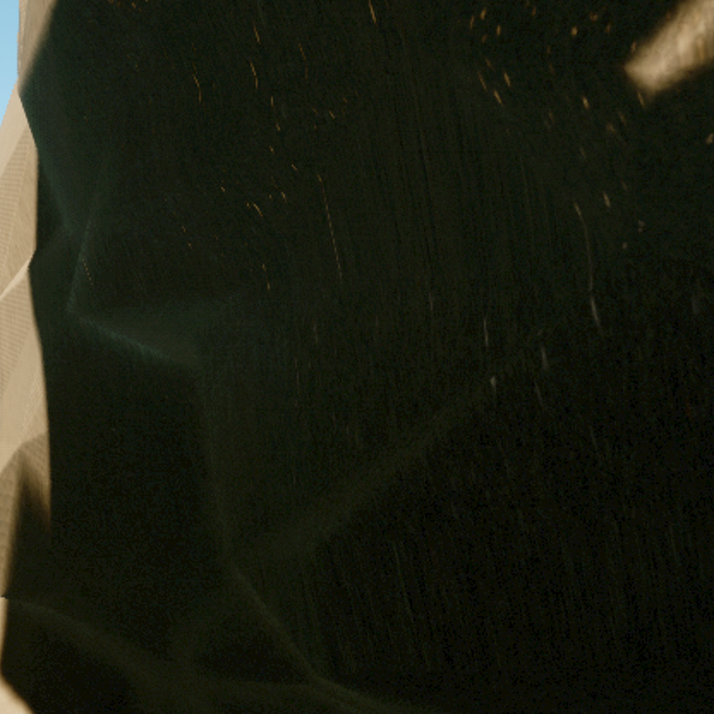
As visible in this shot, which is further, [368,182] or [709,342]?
[368,182]

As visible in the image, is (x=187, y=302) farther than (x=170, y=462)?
No

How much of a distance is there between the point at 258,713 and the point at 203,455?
2566mm

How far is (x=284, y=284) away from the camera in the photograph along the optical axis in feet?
4.74

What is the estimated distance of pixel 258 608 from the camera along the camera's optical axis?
8.58 ft

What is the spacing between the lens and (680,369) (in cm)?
78

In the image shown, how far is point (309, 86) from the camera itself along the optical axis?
3.69 feet

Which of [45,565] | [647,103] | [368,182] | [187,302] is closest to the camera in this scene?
[647,103]

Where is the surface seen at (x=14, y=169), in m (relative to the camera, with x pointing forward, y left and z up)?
(3.35, 2.18, 1.19)

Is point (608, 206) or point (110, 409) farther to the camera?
point (110, 409)

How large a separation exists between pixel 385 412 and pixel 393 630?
494 mm

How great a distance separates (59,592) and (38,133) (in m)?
3.63

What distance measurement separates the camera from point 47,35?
5.73ft

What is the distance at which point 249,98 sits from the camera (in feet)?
4.13

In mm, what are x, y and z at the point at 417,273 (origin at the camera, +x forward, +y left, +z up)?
(1059, -108, 153)

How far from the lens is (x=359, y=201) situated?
115 centimetres

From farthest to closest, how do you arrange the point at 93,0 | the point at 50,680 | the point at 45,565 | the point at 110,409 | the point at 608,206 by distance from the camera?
the point at 50,680
the point at 45,565
the point at 110,409
the point at 93,0
the point at 608,206

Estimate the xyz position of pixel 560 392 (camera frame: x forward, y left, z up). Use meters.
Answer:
(0.87, -0.30, -0.06)

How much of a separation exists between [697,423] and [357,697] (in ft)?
6.38

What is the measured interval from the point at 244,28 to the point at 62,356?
86.8 inches

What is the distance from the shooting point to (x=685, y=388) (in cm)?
78

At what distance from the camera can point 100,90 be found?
1716 mm

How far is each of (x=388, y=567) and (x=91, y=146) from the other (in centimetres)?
177
